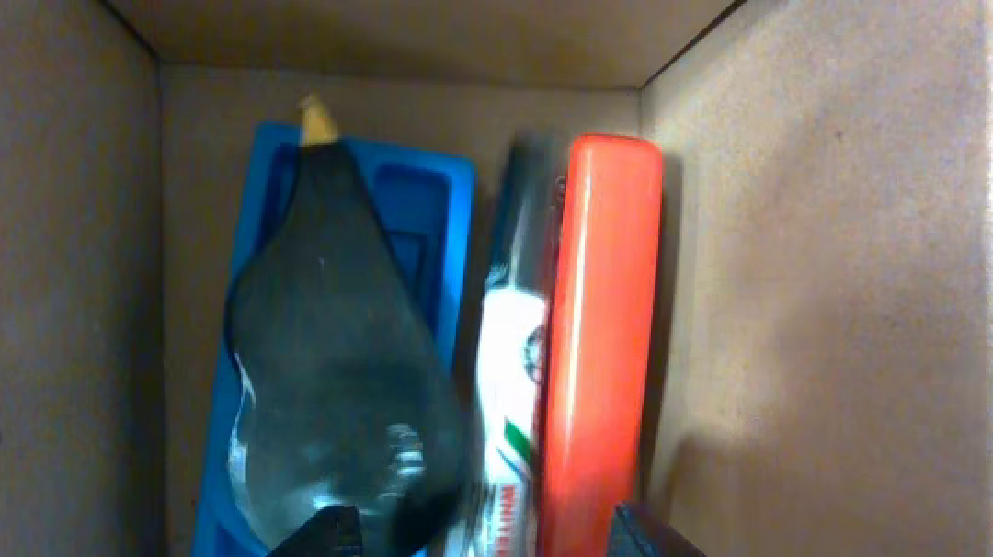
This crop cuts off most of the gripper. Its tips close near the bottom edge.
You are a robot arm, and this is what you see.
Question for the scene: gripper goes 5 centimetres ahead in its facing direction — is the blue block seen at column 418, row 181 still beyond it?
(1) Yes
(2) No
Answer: (1) Yes
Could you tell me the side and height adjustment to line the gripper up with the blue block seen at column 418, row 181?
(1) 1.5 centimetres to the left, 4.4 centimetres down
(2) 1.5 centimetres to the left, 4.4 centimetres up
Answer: (2) 1.5 centimetres to the left, 4.4 centimetres up
